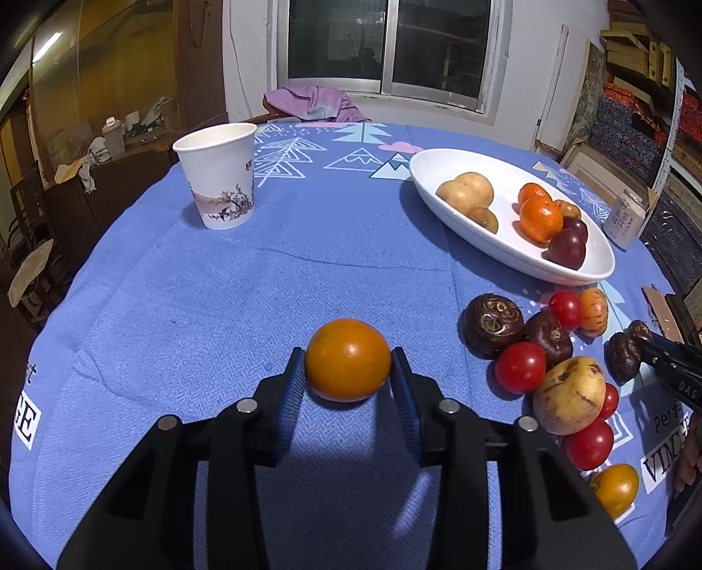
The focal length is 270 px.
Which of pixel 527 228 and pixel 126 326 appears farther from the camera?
pixel 527 228

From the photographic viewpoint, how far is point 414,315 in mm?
166

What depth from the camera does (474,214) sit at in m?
0.203

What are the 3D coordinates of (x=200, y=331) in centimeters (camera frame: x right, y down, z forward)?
(-8.9, 2.6, 14.5)

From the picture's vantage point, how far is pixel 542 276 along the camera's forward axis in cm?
16.8

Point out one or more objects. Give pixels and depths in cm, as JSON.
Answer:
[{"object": "smooth orange tomato", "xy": [347, 359], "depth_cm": 10.4}, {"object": "paper cup", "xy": [219, 175], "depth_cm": 18.1}]

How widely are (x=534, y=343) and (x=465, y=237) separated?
10.3 centimetres

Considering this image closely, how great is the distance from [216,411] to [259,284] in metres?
0.089

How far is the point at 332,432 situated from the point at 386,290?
0.325 ft

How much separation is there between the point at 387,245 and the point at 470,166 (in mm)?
214

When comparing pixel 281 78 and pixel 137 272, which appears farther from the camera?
pixel 281 78

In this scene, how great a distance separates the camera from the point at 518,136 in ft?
3.609

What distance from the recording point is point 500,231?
0.230 metres

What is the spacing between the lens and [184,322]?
5.82 inches

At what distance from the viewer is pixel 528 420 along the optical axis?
63 mm

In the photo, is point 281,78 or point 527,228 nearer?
point 527,228

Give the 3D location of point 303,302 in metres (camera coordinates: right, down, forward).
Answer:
(-0.027, 0.008, 0.168)

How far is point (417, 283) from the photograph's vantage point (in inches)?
7.27
